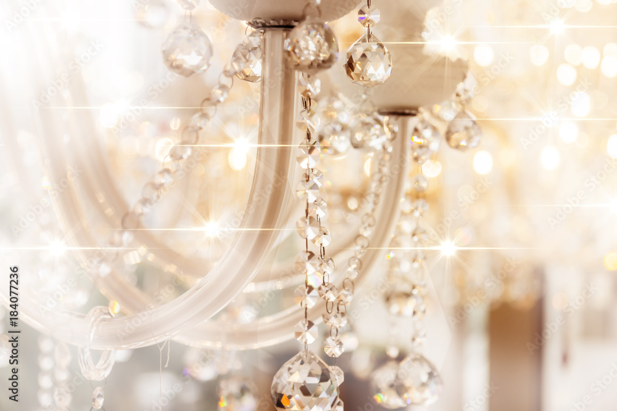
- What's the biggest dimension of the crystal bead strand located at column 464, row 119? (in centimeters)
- About 6.7 centimeters
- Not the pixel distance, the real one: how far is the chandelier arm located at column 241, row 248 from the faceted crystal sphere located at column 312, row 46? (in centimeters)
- About 14.3 centimeters
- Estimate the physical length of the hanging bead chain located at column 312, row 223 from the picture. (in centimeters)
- About 17.6 centimeters
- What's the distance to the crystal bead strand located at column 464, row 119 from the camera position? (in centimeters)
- About 60.4 centimeters
